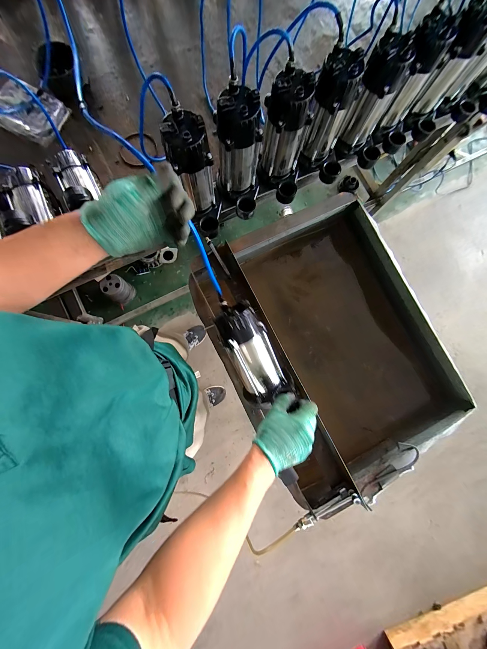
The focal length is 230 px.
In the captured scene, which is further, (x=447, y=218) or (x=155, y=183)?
(x=447, y=218)

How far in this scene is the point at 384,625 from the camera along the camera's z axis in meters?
1.218

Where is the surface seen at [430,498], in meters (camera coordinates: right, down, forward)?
(1.043, 0.966, 1.298)

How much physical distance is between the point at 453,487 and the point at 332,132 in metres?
1.780

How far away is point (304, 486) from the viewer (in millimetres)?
679

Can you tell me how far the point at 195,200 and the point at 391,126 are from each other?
653 mm

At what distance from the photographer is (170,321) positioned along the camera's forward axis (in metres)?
1.389

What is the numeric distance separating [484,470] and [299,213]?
171.9 cm

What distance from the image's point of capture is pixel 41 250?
0.997 ft

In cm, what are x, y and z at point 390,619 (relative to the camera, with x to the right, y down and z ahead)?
(77.1, 154.4, 121.9)

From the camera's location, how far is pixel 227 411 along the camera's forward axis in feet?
4.346

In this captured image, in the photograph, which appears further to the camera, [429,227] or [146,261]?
[429,227]

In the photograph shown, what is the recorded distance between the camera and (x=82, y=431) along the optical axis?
217mm

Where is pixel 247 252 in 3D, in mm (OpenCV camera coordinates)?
(12, -216, 696)

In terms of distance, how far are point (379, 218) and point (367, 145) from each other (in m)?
1.046

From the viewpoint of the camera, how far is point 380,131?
72.5 cm

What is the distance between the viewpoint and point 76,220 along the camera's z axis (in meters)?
0.297

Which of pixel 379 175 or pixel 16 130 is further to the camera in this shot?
pixel 379 175

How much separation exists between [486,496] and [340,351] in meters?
1.427

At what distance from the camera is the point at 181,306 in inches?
54.63

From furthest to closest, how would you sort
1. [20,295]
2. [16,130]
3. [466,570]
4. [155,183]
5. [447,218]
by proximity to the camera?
[447,218]
[466,570]
[16,130]
[20,295]
[155,183]

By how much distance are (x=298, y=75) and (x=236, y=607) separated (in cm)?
218.2

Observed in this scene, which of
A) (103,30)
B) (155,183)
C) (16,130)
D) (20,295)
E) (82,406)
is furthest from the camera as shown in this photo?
(103,30)
